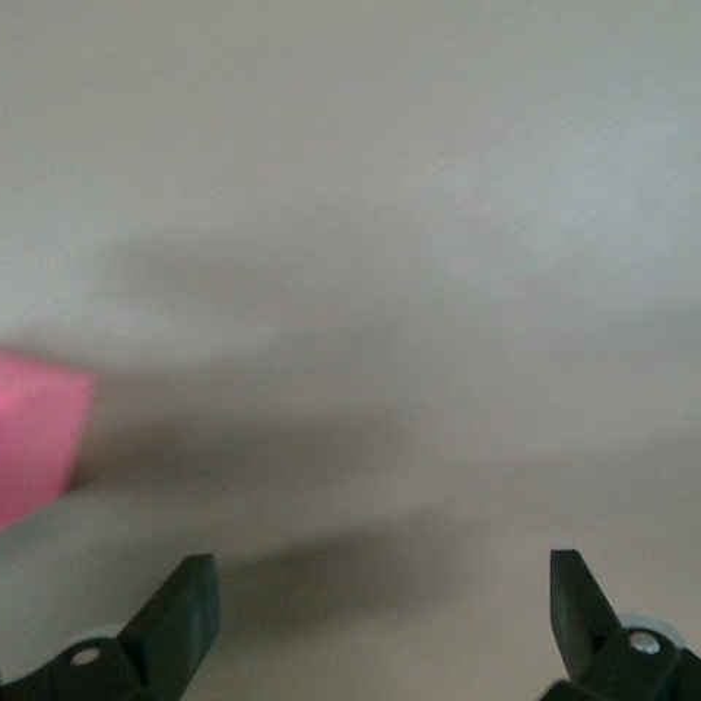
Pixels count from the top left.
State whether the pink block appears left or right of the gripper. Left
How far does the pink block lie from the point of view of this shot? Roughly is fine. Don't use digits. Twenty-three centimetres
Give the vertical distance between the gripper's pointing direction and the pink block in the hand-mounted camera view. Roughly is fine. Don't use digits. Three centimetres up
